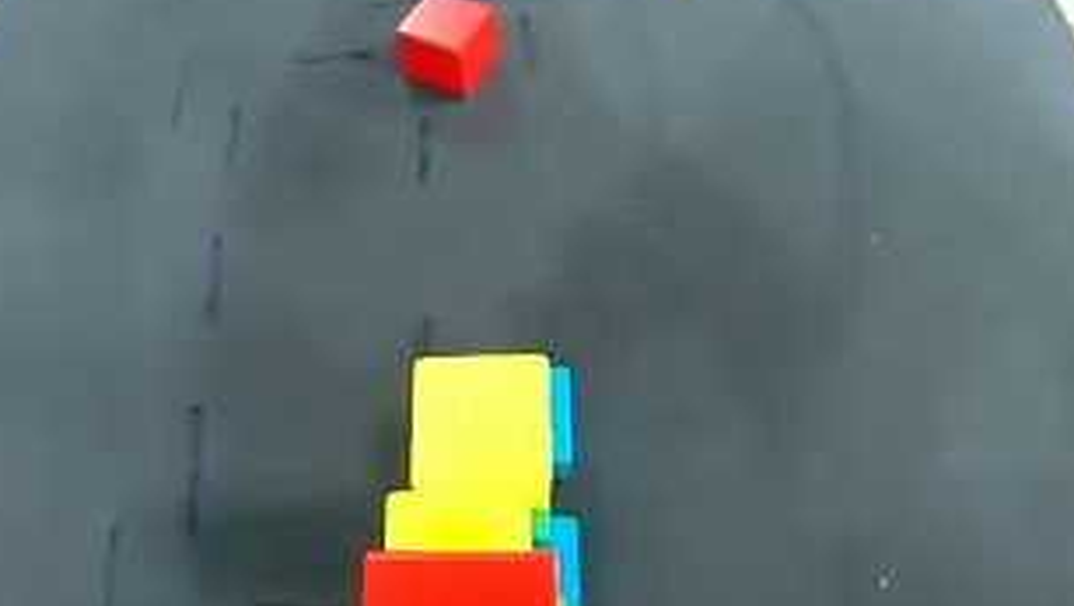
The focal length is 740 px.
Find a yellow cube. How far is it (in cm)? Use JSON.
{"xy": [481, 443], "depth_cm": 15.7}
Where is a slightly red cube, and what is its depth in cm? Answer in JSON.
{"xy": [449, 33], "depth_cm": 27.5}
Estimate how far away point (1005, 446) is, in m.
0.23
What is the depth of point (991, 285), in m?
0.25
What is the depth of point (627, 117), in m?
0.29
